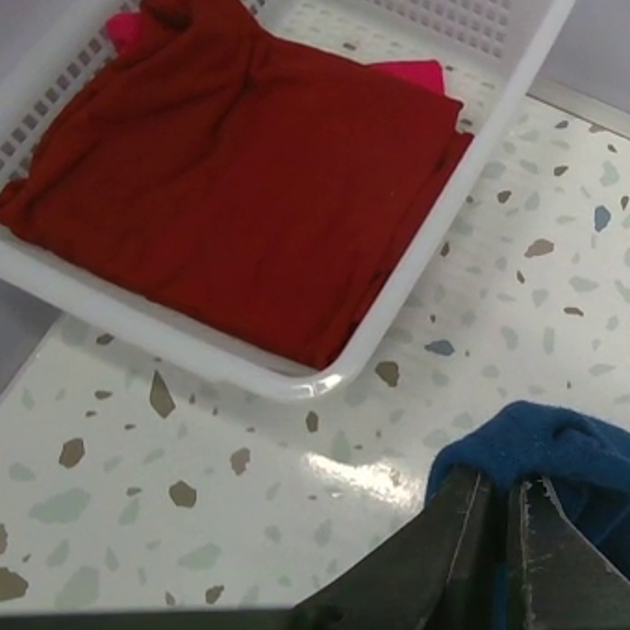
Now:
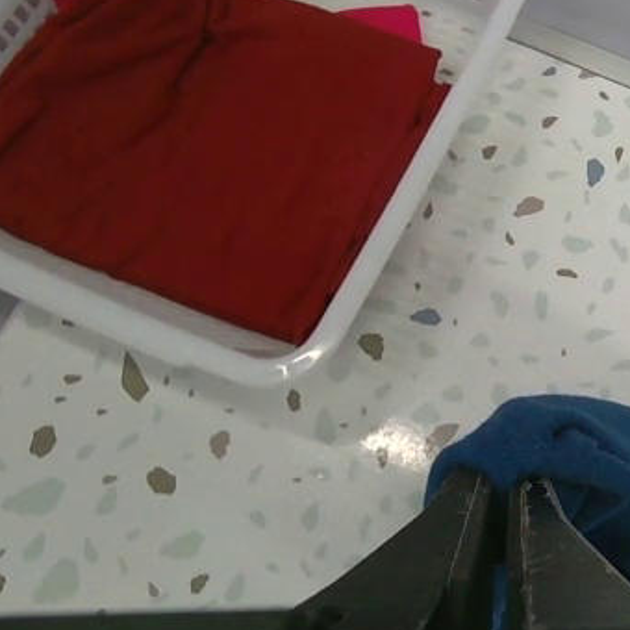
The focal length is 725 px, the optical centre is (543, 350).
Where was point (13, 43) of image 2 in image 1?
[75, 83]
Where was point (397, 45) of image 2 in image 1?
[422, 96]
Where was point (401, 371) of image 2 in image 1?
[415, 397]
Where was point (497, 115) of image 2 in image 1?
[512, 163]
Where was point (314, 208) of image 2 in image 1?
[341, 242]
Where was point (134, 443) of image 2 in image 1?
[158, 458]
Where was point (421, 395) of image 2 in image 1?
[433, 421]
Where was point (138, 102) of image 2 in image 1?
[182, 140]
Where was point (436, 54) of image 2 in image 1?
[458, 105]
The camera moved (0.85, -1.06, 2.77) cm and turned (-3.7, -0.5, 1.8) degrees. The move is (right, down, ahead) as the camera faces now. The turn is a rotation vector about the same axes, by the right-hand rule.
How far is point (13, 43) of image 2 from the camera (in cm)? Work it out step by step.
Same point in image 1: (75, 83)
Lens distortion: too large to triangulate
Depth by eye ≈ 40.2 cm
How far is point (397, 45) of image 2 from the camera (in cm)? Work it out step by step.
Same point in image 1: (422, 96)
Lens distortion: small
With the camera's turn undone = (422, 96) rotated by (3.7, 0.5, -1.8) degrees = (417, 47)
Disparity in x = 417 - 397 = 20 px
Pixels from centre = 417 - 543 = -126 px
Depth = (focal length · move right - pixels from centre · move ahead) / disparity = (725 · 0.85 - (-126) · 2.77) / 20 = (616.25 - (-349.02)) / 20 = 965.27 / 20 = 48.3 cm
